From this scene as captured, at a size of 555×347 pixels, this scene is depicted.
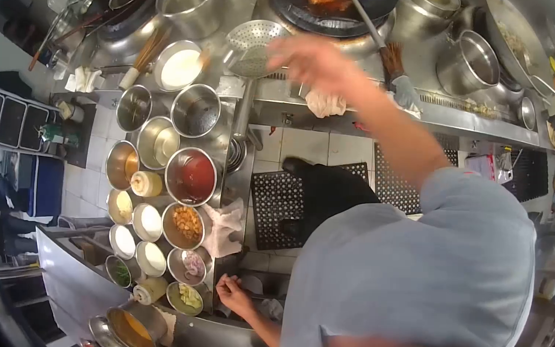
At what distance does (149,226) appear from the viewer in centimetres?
62.4

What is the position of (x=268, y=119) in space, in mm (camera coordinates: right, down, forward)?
(-57, -317, 1316)

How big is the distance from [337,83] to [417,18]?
2.625 feet

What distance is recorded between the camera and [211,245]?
639 mm

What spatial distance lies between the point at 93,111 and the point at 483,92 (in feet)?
8.669

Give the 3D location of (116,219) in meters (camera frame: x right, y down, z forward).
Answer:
(-0.537, 0.179, 0.612)

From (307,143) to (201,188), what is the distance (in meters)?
0.853

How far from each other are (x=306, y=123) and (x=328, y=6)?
2.419 feet

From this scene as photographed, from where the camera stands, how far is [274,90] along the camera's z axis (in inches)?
25.48

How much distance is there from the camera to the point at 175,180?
24.65 inches

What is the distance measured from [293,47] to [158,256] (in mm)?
671

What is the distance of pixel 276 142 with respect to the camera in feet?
4.543

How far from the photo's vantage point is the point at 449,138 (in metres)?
1.385

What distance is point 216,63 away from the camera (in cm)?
69.1

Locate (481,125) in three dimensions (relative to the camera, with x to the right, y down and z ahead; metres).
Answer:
(0.802, -0.145, 0.606)

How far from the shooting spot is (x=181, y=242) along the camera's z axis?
65.4cm

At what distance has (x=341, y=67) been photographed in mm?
293
